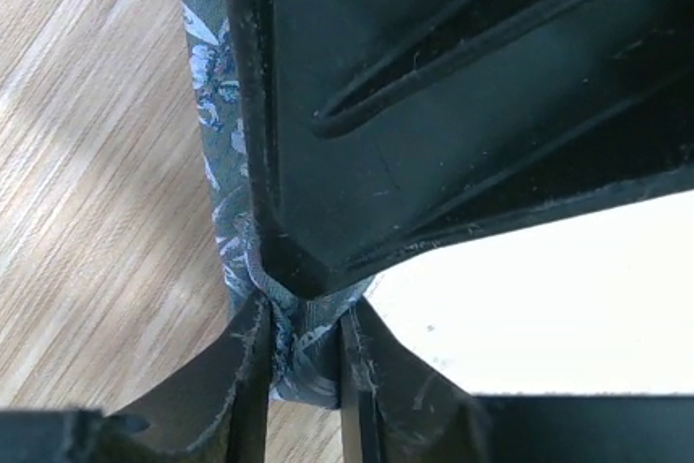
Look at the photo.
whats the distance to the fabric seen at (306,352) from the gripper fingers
1.6 cm.
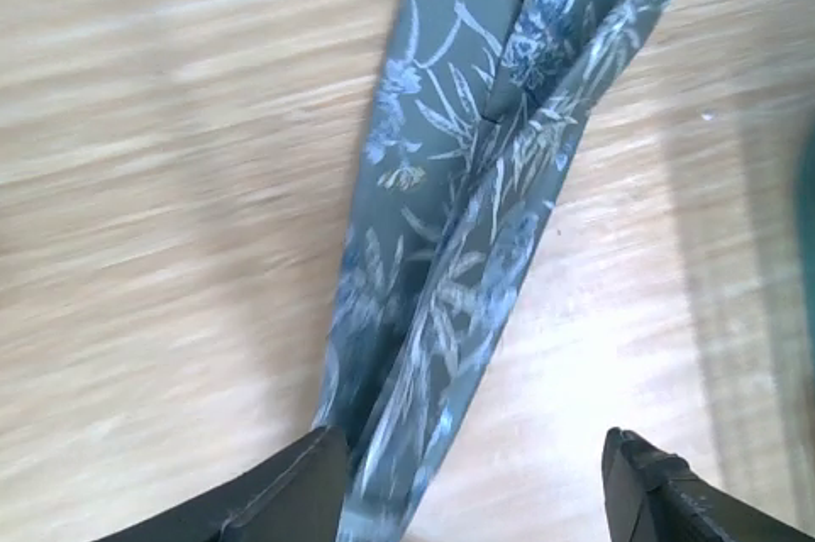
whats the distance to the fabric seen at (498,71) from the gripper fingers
14.2 cm.
